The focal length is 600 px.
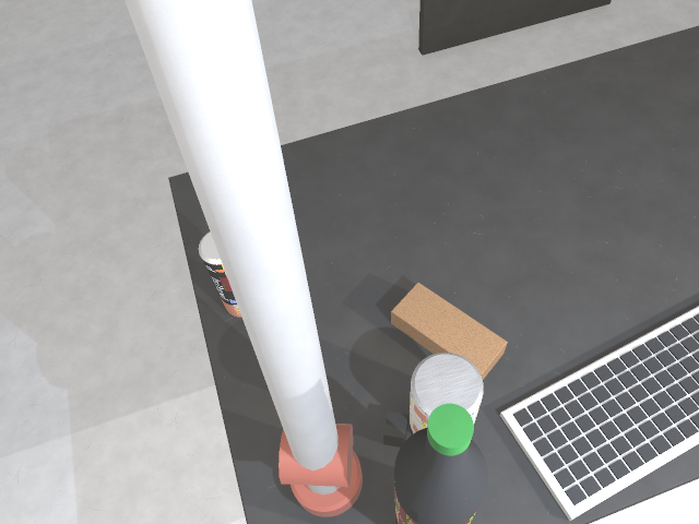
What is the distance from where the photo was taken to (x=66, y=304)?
166.9 centimetres

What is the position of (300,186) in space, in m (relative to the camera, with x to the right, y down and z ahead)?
(-0.074, -0.116, 0.918)

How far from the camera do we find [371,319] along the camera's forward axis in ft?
2.57

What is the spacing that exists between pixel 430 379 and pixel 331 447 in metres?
0.13

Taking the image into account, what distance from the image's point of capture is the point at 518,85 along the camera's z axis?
1.01m

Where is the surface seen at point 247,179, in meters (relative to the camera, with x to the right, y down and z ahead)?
(-0.046, -0.037, 0.272)

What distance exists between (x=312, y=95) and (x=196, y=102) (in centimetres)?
191.1

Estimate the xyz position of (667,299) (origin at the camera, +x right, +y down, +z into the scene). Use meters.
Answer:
(0.411, 0.049, 0.768)

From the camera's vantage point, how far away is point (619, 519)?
1267mm

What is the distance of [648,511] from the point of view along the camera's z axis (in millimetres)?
1271

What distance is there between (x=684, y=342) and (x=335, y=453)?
0.45 m

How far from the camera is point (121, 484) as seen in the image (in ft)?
4.54

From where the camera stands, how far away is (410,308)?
0.75 m

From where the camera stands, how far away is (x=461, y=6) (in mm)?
2037

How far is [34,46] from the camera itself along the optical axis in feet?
7.67

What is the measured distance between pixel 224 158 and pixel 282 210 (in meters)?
0.05
